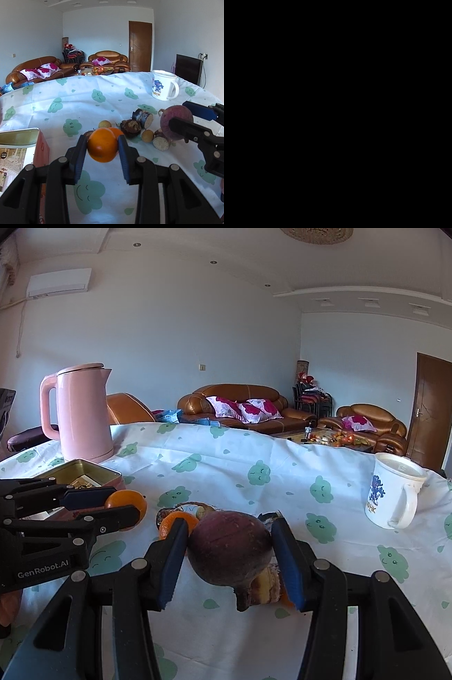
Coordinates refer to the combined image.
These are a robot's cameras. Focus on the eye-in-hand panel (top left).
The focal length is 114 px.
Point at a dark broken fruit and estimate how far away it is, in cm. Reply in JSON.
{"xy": [130, 128], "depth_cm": 21.5}
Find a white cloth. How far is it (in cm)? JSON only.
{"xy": [77, 101], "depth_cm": 35.0}
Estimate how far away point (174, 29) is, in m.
1.85
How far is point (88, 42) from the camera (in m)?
3.75
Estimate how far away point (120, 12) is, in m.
3.00
